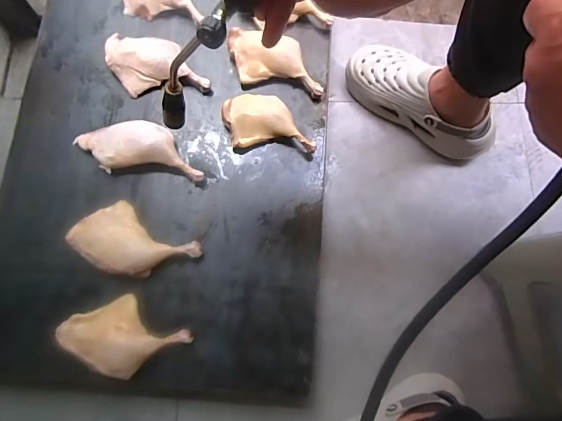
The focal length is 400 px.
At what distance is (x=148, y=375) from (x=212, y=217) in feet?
0.769

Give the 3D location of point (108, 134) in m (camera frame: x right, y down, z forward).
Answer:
(-0.265, -0.116, 0.609)

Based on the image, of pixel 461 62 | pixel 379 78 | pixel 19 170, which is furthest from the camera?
pixel 379 78

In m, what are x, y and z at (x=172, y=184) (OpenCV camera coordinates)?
(-0.169, -0.040, 0.617)

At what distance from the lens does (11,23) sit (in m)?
0.713

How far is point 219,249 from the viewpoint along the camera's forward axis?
0.595 m

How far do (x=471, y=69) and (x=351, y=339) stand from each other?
16.62 inches

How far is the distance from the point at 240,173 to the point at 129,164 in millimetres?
168

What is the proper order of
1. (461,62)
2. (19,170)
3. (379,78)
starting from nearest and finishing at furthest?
(461,62) → (19,170) → (379,78)

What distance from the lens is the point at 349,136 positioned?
71.5cm

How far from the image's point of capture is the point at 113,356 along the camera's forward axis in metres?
0.530

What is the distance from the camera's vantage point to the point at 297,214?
0.620 metres

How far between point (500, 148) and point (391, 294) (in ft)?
1.115

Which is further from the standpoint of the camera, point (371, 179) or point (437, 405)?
point (371, 179)

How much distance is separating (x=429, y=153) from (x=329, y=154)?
0.597 ft

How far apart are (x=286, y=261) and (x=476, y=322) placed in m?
0.328

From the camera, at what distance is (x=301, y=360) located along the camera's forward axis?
1.848 ft

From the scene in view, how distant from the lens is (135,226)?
58.1 centimetres

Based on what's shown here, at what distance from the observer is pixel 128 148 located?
59.5 centimetres

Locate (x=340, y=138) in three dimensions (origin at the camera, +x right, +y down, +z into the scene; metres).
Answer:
(0.106, -0.128, 0.711)

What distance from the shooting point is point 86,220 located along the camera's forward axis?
575 millimetres

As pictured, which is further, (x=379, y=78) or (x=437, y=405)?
(x=379, y=78)
